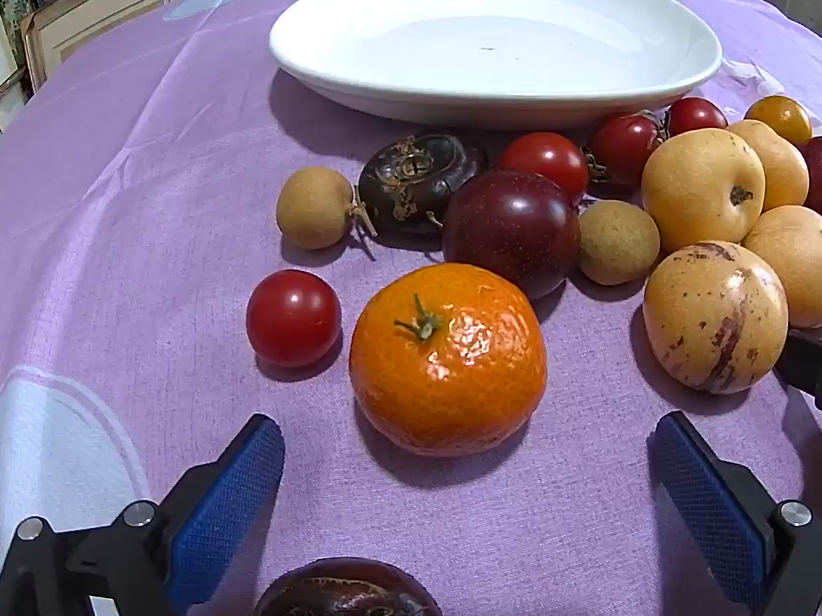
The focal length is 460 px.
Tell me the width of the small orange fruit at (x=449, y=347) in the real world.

4.2 cm.

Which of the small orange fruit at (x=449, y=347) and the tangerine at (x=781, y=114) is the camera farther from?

The tangerine.

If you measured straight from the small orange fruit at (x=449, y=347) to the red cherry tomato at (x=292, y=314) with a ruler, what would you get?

4.9 cm.

